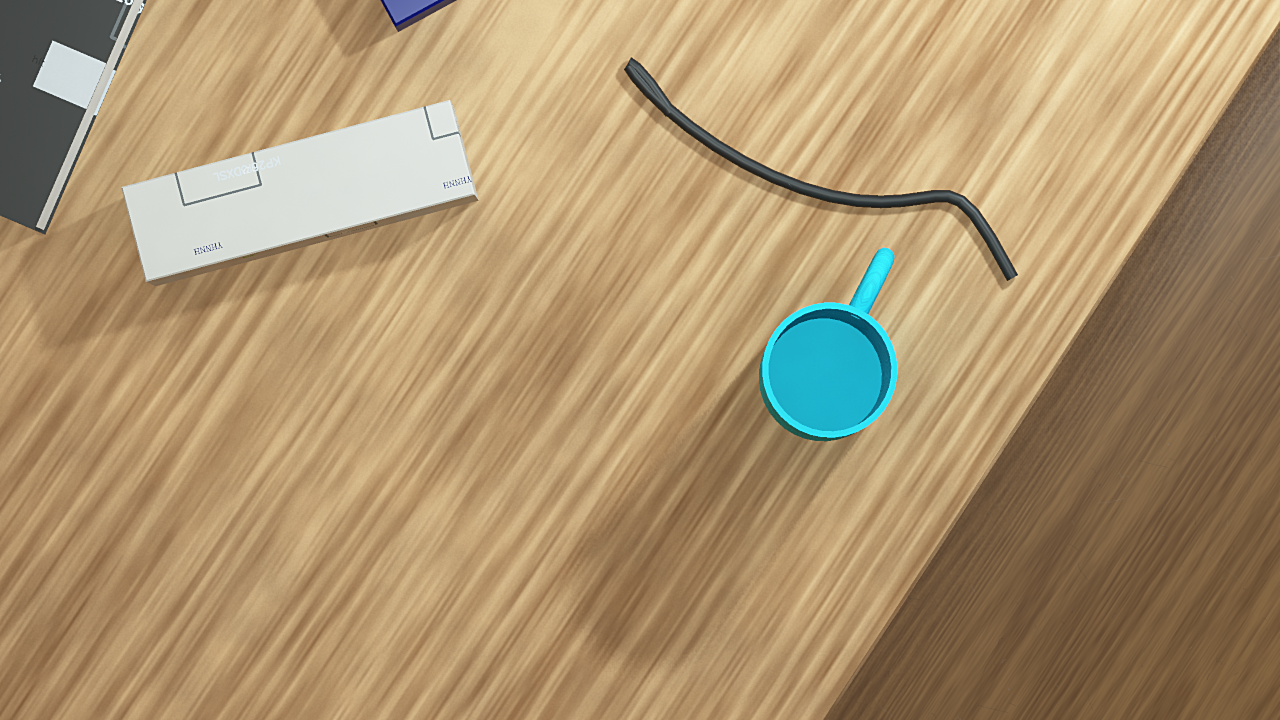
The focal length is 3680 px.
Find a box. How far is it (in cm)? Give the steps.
Pixel: (299, 193)
Opposite edges: (134, 237), (464, 150)
Span in the image = √((464 − 134)² + (237 − 150)²) = 341 px
True span ≈ 17.3 cm
Depth = focal length × true span / span in the image = 3680 × 17.3 / 341 = 186.7 cm
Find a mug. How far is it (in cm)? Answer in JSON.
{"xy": [831, 364], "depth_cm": 188.5}
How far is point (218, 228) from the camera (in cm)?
185.9
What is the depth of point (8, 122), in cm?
186.7
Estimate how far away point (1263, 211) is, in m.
2.583
